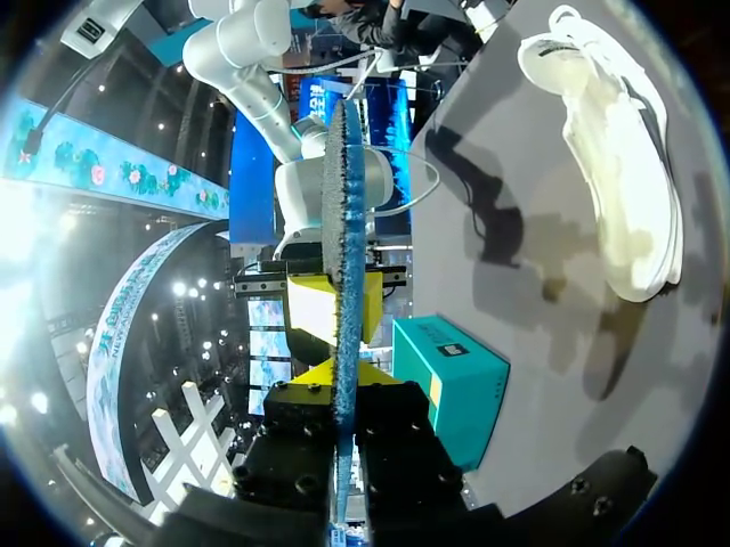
the camera and pixel (408, 108) less than 1.1 meters apart?
no
What distance separates pixel (208, 276) from pixel (512, 155), in m? Reply in plain English.
About 6.42 meters.
Give the depth of pixel (211, 324) relative to the camera. Use m. Reply in plain English.
Roughly 5.33 meters.
Find the distance between pixel (509, 438) and the camera. Use m. Reply in plain English.
That's 0.30 meters.
Of pixel (440, 75) and pixel (512, 155), which is a longer way from the camera? Reply in plain English.
Pixel (440, 75), I'd say.
Find how much deeper pixel (208, 276) is than pixel (487, 312) in this image. Use m. Reply in plain English.
Pixel (208, 276) sits 4.86 meters further back.
Tell me the distance between pixel (509, 438) and pixel (487, 312). Use m. Reply in plain English.
Roughly 0.26 meters in a straight line.
